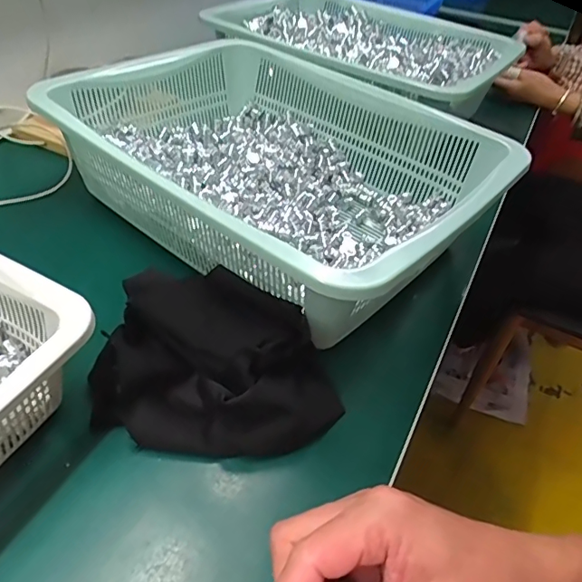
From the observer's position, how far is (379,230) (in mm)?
580

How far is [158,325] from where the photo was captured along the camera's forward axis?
1.277 feet

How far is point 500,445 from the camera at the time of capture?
1.444 meters

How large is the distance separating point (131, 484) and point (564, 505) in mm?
1402

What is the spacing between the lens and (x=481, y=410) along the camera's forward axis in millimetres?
1482

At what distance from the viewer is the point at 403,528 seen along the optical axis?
23.7cm

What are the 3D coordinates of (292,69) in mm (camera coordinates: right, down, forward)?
(2, -294, 685)

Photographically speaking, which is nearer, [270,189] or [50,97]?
[50,97]

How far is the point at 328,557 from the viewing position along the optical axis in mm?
236

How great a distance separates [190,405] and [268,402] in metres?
0.062

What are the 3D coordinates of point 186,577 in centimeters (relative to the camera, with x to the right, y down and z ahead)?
(-6.3, 17.3, 30.8)

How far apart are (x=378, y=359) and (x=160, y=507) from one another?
0.795ft

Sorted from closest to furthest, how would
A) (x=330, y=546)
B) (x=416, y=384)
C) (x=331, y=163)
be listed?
1. (x=330, y=546)
2. (x=416, y=384)
3. (x=331, y=163)

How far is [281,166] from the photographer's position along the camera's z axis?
636 millimetres

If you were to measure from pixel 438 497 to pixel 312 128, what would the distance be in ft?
3.608

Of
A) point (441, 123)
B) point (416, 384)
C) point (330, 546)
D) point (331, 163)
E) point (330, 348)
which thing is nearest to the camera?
point (330, 546)

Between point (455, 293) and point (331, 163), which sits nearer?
point (455, 293)

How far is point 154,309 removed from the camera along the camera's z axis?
38.8 cm

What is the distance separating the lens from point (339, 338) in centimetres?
44.0

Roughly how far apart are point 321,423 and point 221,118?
0.490m

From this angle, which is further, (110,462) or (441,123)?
(441,123)

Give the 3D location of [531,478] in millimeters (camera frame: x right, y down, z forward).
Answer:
(657, 511, 1403)

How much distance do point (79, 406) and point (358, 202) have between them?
39.4 centimetres
